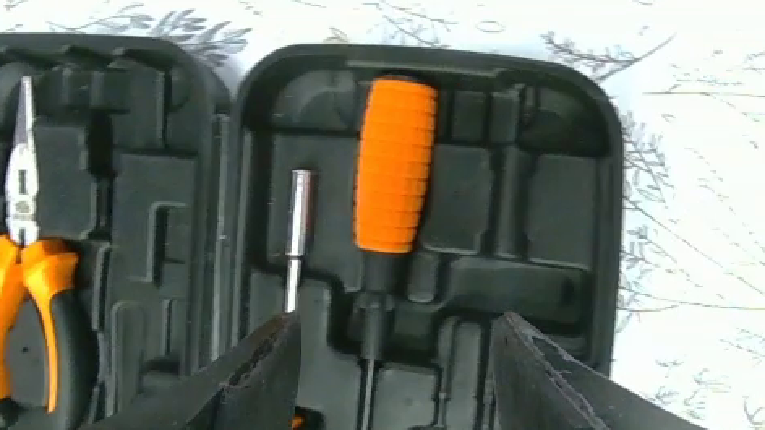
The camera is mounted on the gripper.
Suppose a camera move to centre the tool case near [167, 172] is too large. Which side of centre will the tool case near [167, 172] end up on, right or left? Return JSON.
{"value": "right"}
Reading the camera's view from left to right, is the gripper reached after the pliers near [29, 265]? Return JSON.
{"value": "yes"}
